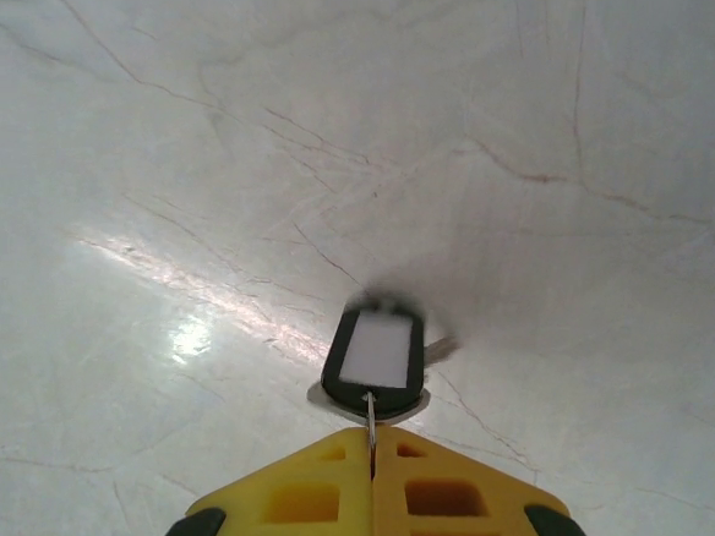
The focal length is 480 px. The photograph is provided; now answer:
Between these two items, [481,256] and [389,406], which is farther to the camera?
[481,256]

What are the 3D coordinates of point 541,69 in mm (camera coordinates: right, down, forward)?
(47, -50, 121)

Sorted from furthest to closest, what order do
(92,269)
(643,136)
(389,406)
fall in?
(92,269) > (643,136) > (389,406)

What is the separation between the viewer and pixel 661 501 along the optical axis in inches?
5.70

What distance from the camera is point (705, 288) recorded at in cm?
12.9

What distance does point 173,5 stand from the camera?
126 mm

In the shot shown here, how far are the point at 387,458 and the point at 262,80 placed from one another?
0.329ft

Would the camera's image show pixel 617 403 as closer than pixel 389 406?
No

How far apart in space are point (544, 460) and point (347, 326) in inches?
3.33

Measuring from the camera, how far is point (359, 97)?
127mm

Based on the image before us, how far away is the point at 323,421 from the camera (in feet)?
0.490

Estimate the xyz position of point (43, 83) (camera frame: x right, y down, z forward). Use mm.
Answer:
(-87, -51, 134)

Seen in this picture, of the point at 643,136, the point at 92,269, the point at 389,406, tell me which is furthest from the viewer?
the point at 92,269

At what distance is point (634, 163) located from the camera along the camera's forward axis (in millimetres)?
124

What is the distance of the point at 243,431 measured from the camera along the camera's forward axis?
153mm

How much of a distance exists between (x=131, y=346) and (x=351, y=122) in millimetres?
96

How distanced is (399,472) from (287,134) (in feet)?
0.305

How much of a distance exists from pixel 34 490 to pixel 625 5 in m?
0.232

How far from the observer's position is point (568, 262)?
0.431ft

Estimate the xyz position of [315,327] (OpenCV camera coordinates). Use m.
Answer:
(-0.012, 0.018, 0.143)

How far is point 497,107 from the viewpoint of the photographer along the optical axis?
0.408ft

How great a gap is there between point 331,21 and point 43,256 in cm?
10.9

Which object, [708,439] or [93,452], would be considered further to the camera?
[93,452]
